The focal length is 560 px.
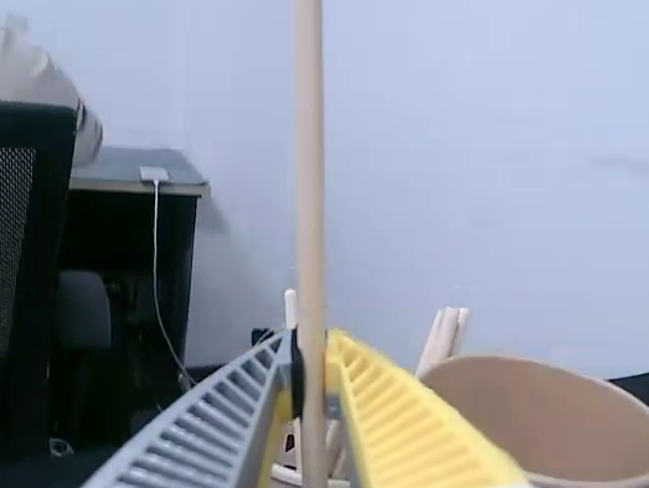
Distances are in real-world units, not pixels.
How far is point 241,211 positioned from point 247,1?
549mm

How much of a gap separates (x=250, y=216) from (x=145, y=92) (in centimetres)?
43.8

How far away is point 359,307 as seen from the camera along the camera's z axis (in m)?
1.269

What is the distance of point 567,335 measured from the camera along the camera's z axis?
31.05 inches

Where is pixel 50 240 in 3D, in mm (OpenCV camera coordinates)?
(-272, -4, 568)

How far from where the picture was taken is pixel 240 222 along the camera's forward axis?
1.614 m

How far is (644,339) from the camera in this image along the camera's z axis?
69.5 cm

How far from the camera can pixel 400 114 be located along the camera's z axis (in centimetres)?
107.9

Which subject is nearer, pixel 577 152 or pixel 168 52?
pixel 577 152

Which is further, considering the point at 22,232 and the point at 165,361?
the point at 165,361

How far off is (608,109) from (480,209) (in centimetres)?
25.4

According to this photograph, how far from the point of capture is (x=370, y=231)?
1200mm

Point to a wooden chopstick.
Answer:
(309, 137)

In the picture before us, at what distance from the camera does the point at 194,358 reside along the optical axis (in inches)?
68.63

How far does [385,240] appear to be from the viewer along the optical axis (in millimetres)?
1156

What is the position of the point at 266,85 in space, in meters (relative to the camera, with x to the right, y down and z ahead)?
(-0.151, -0.413, 1.470)

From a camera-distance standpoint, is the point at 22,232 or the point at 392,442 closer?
the point at 392,442

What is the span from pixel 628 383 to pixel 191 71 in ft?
4.324
